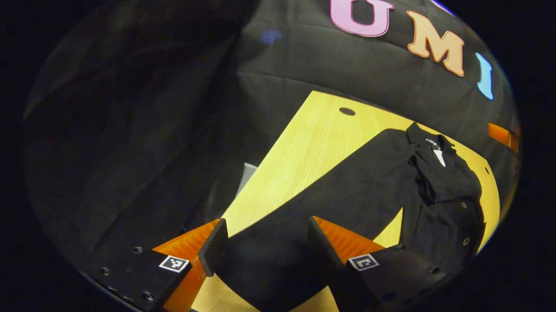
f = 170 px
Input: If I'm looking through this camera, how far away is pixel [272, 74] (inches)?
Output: I'd say 29 inches.
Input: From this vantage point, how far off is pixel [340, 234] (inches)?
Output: About 4 inches.
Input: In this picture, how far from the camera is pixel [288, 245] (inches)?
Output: 6 inches.
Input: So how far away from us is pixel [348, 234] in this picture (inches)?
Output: Around 4 inches.
